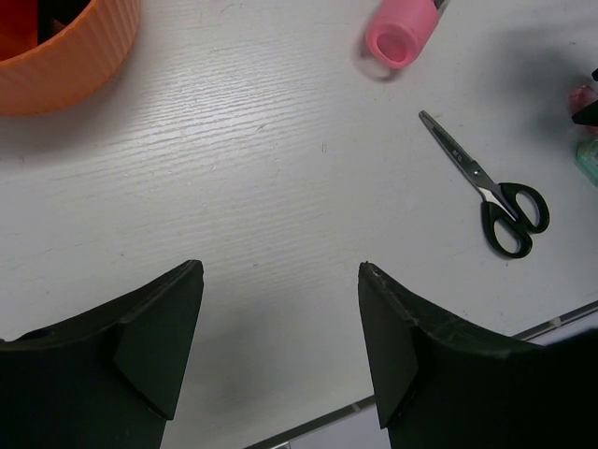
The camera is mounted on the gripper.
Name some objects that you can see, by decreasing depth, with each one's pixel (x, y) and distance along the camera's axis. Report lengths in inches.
- green translucent plastic object: [587, 154]; 13.2 in
- black object: [521, 228]; 12.6 in
- black-handled scissors: [500, 204]; 12.5 in
- black object: [588, 115]; 12.3 in
- pink plastic cup: [400, 30]; 9.6 in
- orange plastic bowl: [62, 71]; 6.5 in

